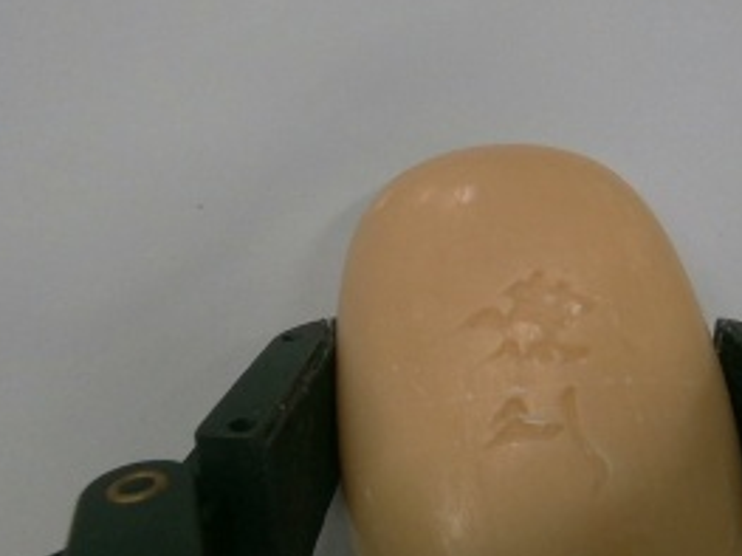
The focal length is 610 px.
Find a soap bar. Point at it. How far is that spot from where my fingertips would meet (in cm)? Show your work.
Where the fingertips would meet: pixel (515, 368), depth ~ 11.4 cm
Soap bar: pixel (543, 475), depth ~ 7.1 cm
Forward = object depth - fingertip depth = 7.1 - 11.4 = -4.3 cm
Right of the fingertips ~ 0.0 cm
Down from the fingertips ~ 1.0 cm
Straight-line distance = sqrt(forward**2 + right**2 + down**2) = sqrt((-4.3)**2 + 0.0**2 + 1.0**2) = 4.4 cm
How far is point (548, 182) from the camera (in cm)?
9.2
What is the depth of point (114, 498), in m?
0.063
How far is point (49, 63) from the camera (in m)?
0.137
